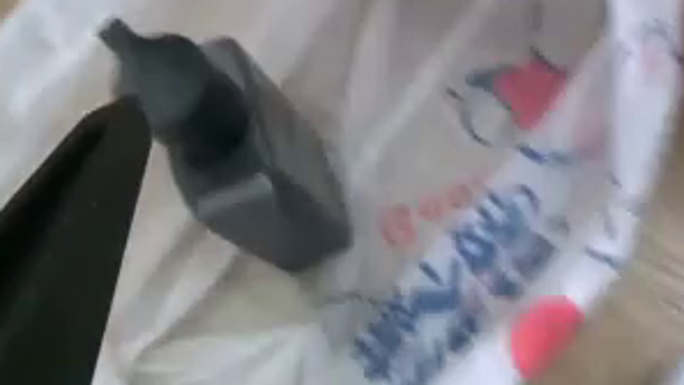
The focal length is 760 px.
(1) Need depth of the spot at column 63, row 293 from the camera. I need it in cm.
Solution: Roughly 9.1 cm.
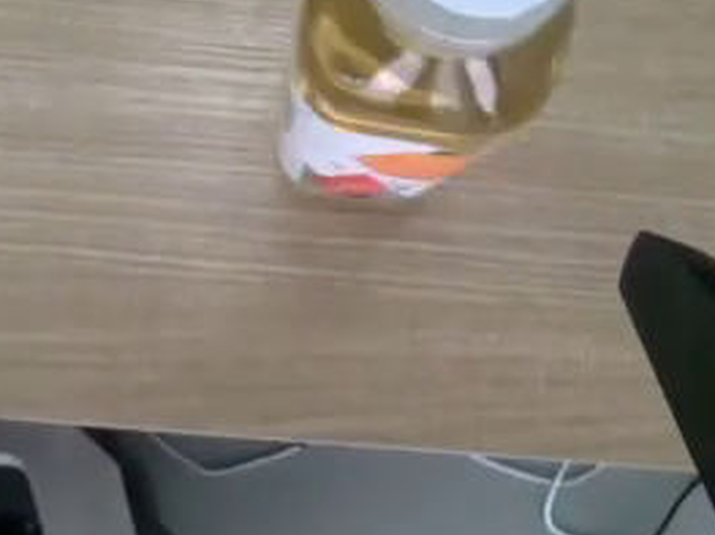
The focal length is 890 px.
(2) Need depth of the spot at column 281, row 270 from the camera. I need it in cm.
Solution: Roughly 34.6 cm.
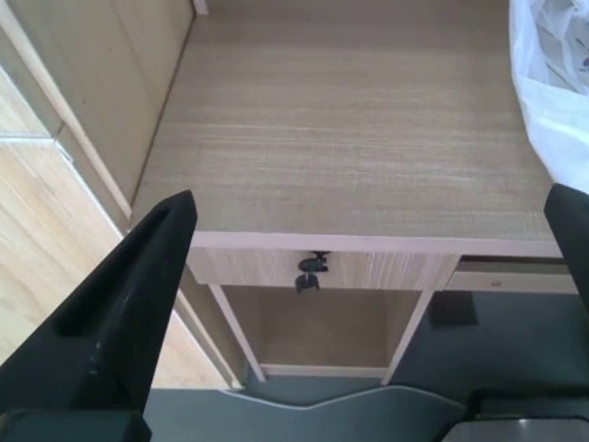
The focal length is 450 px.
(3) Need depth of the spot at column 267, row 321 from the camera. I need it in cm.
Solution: Roughly 97.0 cm.
